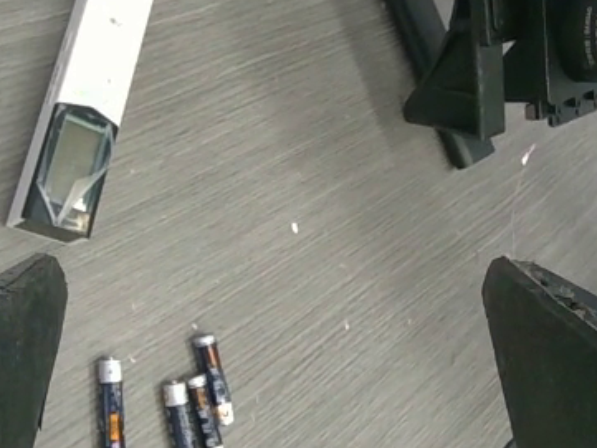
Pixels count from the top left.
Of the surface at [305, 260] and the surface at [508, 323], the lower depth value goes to the surface at [508, 323].
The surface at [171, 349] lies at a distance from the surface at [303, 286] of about 8 centimeters.
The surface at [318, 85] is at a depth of 42 centimeters.
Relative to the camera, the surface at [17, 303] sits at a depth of 12 centimeters.
